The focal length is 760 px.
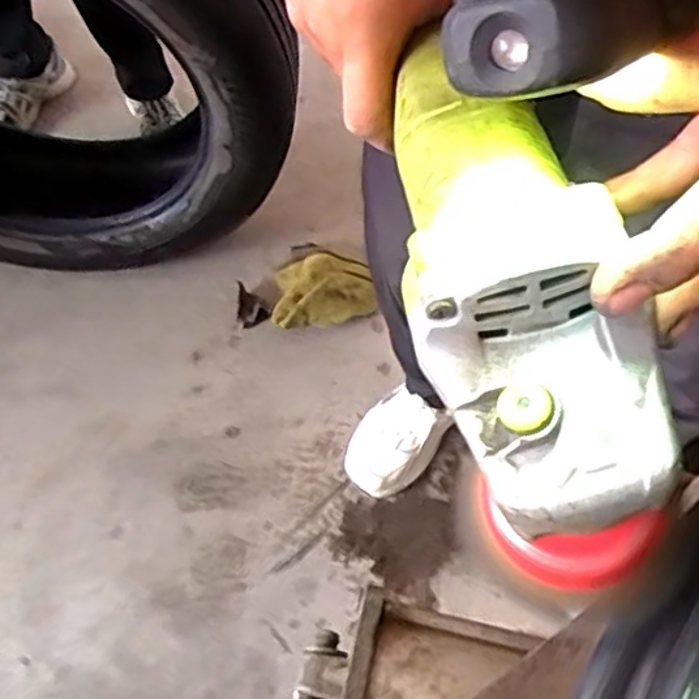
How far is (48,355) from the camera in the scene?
1.234m

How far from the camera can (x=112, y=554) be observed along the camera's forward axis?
1069 millimetres

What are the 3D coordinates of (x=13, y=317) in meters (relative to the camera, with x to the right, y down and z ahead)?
(-0.560, -0.062, 1.294)

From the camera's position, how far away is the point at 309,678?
1.318ft

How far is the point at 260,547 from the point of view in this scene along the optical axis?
1.079m

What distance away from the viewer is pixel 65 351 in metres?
1.240

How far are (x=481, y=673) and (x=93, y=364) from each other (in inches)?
38.38

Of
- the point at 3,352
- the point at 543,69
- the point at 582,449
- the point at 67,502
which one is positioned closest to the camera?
the point at 543,69

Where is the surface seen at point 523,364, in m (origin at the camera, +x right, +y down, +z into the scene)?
(0.051, 0.003, 0.223)

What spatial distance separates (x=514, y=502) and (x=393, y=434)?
877 mm

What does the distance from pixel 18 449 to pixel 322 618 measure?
49.3cm

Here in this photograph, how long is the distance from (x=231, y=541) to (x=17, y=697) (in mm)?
295

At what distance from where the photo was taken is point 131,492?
3.655 feet

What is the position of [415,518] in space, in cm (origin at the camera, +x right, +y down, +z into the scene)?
(9.4, 22.6, 109.1)

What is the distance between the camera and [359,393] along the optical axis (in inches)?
47.16

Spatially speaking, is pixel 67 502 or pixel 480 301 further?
pixel 67 502

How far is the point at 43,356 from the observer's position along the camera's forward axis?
1.233 meters

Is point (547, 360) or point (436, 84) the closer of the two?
point (547, 360)

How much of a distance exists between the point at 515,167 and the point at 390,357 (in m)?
0.979

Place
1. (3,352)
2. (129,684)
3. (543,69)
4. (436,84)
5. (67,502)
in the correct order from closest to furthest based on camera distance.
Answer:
(543,69) < (436,84) < (129,684) < (67,502) < (3,352)

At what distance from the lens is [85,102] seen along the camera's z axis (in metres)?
1.564

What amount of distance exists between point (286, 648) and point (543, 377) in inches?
35.43

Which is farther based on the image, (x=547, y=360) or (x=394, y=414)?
(x=394, y=414)
